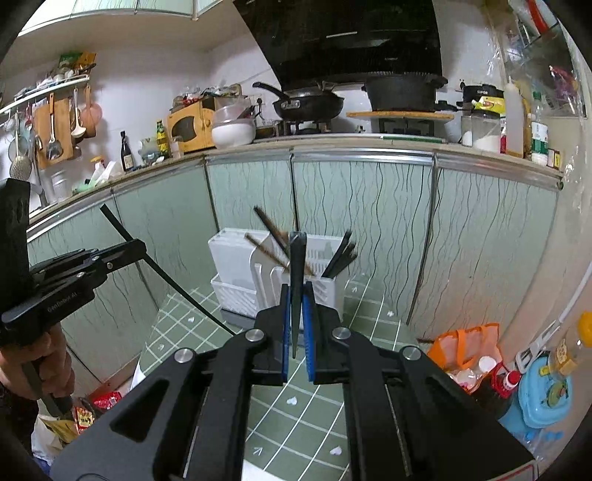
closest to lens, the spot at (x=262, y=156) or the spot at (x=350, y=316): spot at (x=350, y=316)
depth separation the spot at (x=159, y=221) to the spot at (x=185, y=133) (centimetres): 33.9
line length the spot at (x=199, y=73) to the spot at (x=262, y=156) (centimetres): 122.2
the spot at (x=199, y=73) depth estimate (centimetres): 127.8
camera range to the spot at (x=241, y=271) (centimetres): 39.0
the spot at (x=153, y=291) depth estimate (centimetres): 79.5
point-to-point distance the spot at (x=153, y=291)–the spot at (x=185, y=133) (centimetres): 90.0
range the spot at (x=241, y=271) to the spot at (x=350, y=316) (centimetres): 24.1
